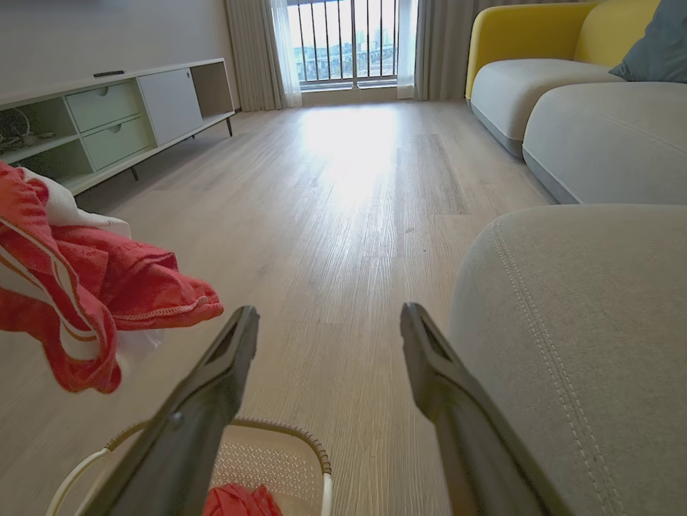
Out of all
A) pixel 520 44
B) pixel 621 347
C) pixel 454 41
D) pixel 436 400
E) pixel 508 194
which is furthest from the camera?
pixel 454 41

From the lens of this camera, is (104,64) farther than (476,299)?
Yes

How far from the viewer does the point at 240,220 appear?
1347 millimetres

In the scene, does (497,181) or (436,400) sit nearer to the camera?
(436,400)

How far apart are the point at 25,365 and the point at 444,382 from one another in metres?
1.050

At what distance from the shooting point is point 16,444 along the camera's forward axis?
603 mm

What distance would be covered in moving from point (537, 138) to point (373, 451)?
1.315 metres

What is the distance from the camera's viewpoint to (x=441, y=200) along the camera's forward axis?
138.2 centimetres

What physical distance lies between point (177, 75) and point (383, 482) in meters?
2.079

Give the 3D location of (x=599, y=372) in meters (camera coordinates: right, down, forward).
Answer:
(0.177, 0.079, 0.253)

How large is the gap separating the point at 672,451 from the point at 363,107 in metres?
3.353

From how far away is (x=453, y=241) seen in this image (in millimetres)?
1105

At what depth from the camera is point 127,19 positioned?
195.9 centimetres

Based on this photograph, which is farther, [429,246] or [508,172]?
[508,172]

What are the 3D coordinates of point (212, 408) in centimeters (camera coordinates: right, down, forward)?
(-2.8, 3.2, 7.5)

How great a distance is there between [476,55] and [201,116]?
189.3 cm

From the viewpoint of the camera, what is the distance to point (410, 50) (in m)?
3.288

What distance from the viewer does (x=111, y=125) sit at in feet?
4.797

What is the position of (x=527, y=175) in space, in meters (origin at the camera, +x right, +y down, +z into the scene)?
(0.766, -0.340, 1.523)

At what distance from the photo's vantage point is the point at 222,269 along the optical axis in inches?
41.69

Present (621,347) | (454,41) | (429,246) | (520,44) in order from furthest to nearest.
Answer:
(454,41) → (520,44) → (429,246) → (621,347)

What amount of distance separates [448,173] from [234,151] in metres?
1.369

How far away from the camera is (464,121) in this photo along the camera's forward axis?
2459mm
